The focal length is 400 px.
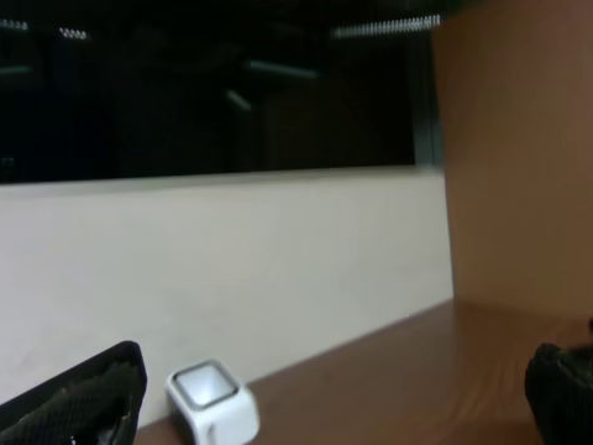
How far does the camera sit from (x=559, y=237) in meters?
0.857

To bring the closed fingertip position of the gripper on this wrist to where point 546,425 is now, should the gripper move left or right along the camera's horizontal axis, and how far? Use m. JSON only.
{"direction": "right", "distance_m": 0.047}

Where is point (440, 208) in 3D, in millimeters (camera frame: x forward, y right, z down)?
(1084, 401, -39)

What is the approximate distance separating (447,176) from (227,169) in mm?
634

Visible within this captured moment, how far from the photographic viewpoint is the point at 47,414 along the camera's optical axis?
71 mm

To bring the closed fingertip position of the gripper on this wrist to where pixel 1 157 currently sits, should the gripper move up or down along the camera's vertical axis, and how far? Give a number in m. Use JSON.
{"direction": "up", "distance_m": 0.120}

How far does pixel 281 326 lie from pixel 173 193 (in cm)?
32.0

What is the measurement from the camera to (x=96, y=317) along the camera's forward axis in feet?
1.975

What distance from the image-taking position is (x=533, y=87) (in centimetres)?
86.3

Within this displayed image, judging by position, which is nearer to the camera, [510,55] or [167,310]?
[167,310]

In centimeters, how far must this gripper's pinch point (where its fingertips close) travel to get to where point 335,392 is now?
63.6

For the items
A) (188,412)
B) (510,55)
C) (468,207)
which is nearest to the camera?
(188,412)

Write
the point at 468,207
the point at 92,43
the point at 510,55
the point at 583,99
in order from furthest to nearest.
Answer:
the point at 468,207
the point at 510,55
the point at 583,99
the point at 92,43

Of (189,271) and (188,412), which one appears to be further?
(189,271)

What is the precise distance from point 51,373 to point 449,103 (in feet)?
3.360

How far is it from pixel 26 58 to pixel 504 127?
941mm

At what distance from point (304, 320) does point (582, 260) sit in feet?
2.037

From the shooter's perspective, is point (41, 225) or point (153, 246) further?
point (153, 246)

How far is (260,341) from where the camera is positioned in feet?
2.471

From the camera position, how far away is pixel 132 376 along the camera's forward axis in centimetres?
9.9

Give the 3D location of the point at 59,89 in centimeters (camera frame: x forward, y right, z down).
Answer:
(61.1, -34.1, -19.2)

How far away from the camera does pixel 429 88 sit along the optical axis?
1.092 metres

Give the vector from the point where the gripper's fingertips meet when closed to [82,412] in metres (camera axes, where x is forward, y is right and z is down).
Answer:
(-0.015, -0.049, 0.002)

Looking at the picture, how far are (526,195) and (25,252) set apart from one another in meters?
0.973

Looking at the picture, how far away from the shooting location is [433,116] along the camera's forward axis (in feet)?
3.580

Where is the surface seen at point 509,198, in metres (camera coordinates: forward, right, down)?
(0.941, 0.524, -0.059)

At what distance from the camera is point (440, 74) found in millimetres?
1054
